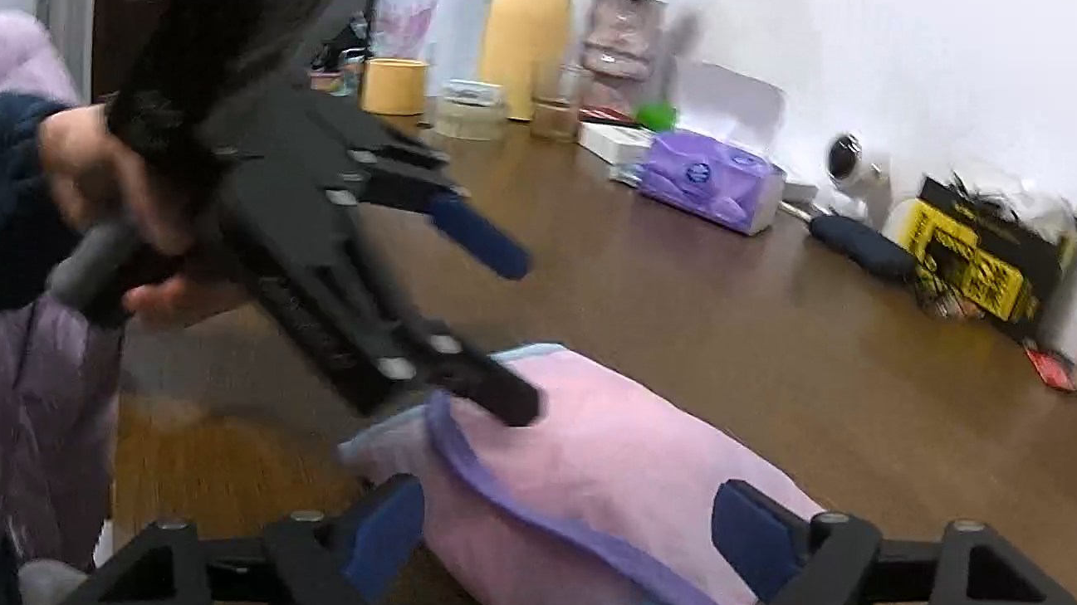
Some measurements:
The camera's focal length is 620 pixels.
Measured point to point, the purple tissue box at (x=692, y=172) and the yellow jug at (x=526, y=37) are 0.429 metres apart.
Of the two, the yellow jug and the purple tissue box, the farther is the yellow jug.
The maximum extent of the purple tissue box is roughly 0.148 metres.
